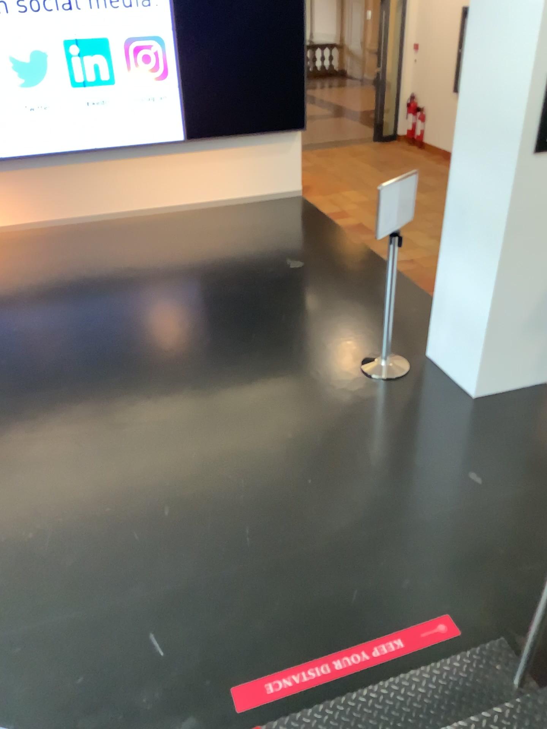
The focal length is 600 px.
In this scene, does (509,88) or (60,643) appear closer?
(60,643)

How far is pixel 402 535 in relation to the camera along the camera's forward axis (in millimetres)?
3033

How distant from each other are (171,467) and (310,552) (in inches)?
40.2

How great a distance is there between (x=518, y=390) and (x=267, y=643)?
2496 millimetres

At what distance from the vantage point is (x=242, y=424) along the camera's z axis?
12.7ft

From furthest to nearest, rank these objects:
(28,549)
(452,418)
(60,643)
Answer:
(452,418) → (28,549) → (60,643)

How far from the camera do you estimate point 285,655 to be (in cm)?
248

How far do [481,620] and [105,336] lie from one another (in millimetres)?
3531

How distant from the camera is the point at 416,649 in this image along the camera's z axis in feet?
8.14

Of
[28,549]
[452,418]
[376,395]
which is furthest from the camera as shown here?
[376,395]

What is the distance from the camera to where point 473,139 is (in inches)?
137

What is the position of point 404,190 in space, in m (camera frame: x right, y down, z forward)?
(0.88, -1.11, 4.00)

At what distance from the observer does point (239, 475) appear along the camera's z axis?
136 inches

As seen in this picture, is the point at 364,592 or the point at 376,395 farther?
the point at 376,395

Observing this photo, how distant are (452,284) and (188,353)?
2026mm

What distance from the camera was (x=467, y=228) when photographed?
12.3 feet

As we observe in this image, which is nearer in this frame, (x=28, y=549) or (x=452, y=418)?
(x=28, y=549)

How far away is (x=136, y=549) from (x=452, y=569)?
1.54m

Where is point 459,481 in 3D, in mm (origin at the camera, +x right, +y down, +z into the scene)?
(1043, 698, 3354)

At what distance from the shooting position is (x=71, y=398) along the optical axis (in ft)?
13.7

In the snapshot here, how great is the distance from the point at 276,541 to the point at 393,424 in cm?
120

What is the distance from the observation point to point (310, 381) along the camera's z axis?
14.0 ft

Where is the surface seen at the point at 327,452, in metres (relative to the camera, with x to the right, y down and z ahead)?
(0.33, 0.58, 3.60)
